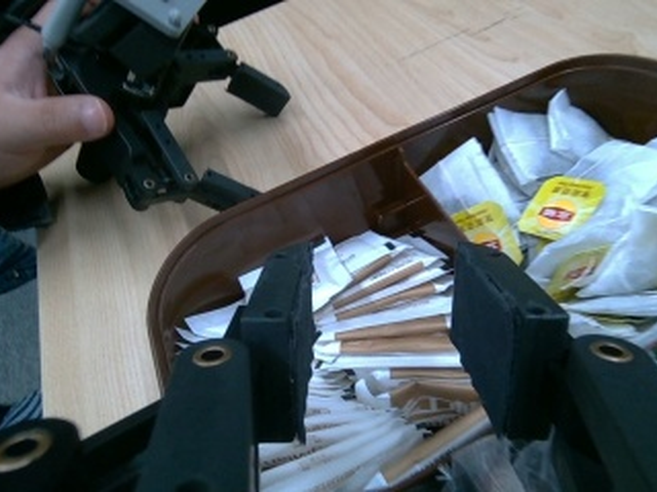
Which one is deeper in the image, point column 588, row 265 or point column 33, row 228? point column 33, row 228
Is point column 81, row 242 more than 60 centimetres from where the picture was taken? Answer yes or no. no
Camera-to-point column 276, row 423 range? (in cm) 7.7
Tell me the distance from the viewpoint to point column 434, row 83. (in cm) 31.5
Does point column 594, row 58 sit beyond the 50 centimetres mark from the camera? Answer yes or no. no
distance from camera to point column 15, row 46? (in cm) 23.4
